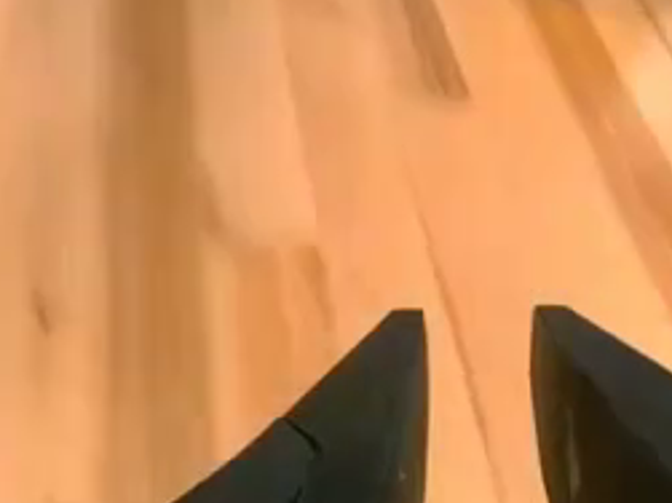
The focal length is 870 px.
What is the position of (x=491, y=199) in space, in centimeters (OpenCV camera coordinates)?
(6.8, -2.3, 37.5)

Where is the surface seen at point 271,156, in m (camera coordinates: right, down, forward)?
(-0.027, -0.041, 0.374)

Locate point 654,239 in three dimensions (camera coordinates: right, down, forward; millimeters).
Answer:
(141, -5, 372)

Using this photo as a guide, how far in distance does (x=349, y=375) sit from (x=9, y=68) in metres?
0.35

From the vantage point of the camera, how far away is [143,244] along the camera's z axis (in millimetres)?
336

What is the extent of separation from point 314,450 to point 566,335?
3.7cm

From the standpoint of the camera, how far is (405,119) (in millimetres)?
400

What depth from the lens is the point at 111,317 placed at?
315mm

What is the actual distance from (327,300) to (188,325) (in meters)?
0.05

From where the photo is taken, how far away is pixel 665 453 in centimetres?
6.8

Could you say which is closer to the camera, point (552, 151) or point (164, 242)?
point (164, 242)

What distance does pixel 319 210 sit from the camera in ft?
1.18

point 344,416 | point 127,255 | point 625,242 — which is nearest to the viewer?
point 344,416

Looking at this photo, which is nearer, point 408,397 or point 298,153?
point 408,397

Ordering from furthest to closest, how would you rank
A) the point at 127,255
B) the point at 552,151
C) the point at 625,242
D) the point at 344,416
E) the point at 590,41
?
1. the point at 590,41
2. the point at 552,151
3. the point at 625,242
4. the point at 127,255
5. the point at 344,416

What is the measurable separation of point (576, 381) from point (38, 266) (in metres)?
0.27

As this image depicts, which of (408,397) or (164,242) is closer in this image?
(408,397)

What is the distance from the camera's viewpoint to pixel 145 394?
29.9cm

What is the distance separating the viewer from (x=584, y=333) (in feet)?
0.31

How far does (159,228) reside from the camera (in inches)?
13.49

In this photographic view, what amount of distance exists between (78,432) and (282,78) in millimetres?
191

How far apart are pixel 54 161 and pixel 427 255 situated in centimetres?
15.4

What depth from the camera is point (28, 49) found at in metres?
0.40
